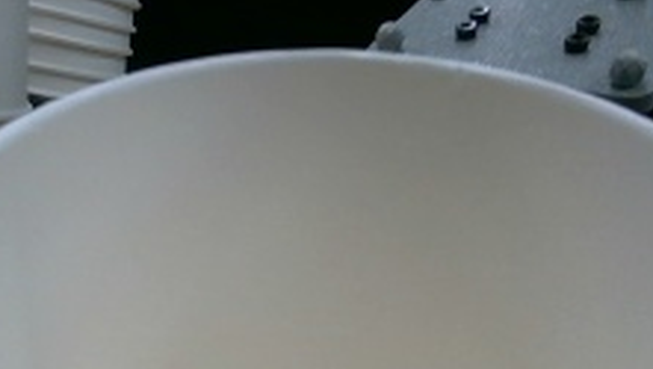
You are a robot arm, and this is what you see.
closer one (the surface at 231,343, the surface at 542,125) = surface at 542,125
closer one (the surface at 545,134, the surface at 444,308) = surface at 545,134
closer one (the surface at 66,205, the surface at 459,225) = surface at 66,205
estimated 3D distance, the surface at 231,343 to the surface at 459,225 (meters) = 0.05
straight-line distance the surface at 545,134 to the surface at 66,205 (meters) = 0.07
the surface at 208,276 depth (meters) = 0.12
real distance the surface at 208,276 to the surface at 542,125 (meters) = 0.07
